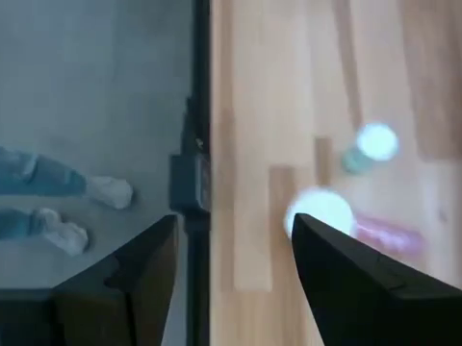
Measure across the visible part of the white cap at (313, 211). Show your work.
True size: about 4.3 cm
Endpoints: (287, 212), (352, 210)
Size in pixels = sqrt((352 - 287)^2 + (212 - 210)^2) = 65 px
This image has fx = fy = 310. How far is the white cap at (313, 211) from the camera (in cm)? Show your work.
Depth = focal length * true size / size in pixels = 310 * 4.3 / 65 = 20.5 cm
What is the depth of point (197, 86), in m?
0.323
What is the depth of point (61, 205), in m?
1.235
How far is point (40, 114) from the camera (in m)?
1.335
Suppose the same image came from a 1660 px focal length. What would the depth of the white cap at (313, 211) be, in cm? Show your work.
Depth = focal length * true size / size in pixels = 1660 * 4.3 / 65 = 109.8 cm
